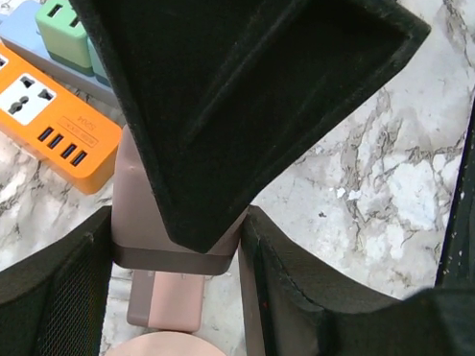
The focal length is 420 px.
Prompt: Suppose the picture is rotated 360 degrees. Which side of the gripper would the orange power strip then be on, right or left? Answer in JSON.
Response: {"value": "left"}

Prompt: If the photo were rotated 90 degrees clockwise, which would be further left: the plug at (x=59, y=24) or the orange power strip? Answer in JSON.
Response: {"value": "the orange power strip"}

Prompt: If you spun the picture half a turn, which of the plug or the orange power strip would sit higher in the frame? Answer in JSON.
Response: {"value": "the orange power strip"}

